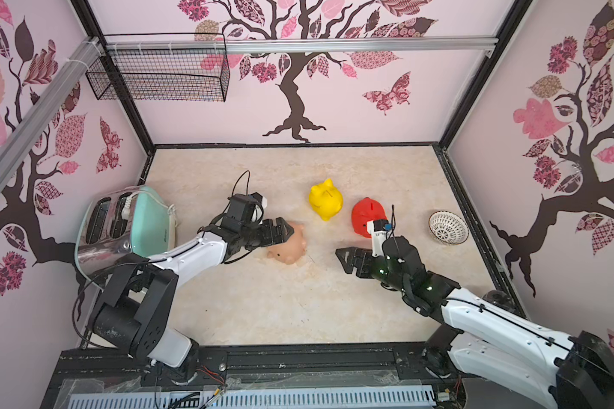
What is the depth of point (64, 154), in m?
0.800
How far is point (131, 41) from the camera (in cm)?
93.1
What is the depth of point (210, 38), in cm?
94.7
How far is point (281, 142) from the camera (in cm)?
126.7
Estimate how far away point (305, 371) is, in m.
0.752
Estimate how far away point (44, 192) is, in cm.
73.4
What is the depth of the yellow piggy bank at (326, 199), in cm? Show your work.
Real size: about 11.9 cm
Opposite edges: (315, 183), (336, 215)
Apparent size = sqrt((336 - 315)^2 + (215 - 183)^2) = 38 px
Focal length: about 310 px
Depth = focal length * real size / apparent size = 310 * 11.9 / 38 = 97.1 cm
